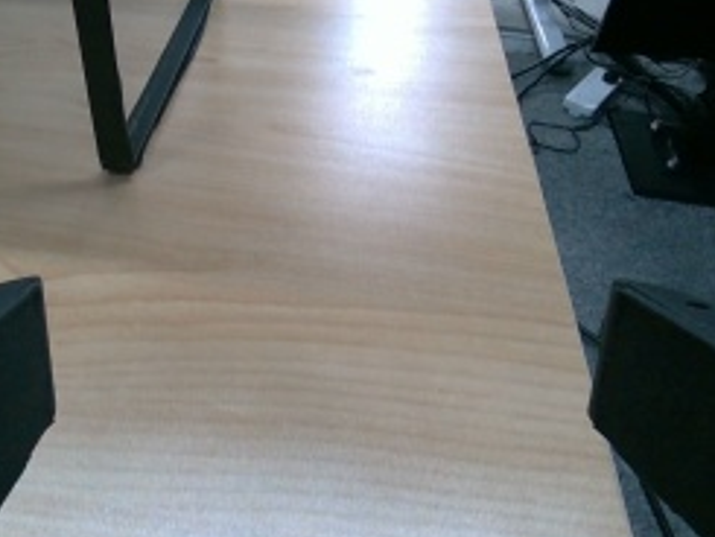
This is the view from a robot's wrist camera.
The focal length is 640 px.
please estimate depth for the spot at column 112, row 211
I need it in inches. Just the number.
9.2
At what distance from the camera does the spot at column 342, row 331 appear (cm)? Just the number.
21.2
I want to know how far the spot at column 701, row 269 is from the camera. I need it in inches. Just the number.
49.2
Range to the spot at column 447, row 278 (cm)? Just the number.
23.6
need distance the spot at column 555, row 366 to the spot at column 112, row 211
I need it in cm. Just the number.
16.7
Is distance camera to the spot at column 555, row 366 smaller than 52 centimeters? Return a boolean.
true
